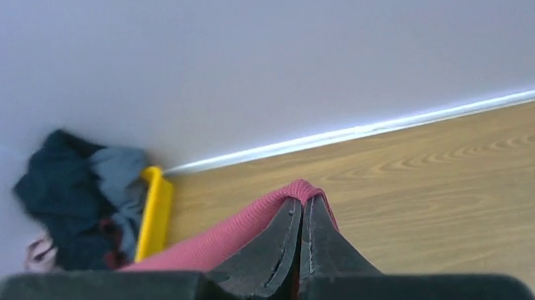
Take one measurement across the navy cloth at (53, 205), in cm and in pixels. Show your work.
Real size ≈ 13.9 cm
Edges: (27, 211), (103, 196)
Size in the image = √((103 - 27)² + (211 - 196)²) = 77 px
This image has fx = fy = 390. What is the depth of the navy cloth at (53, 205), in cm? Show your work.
Distance from the camera = focal length × real size / size in the image = 390 × 13.9 / 77 = 70.4 cm
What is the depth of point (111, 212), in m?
0.726
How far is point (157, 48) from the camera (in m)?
0.494
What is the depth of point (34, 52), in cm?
49.8
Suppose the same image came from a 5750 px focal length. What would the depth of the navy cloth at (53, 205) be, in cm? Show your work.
Distance from the camera = focal length × real size / size in the image = 5750 × 13.9 / 77 = 1038.0 cm
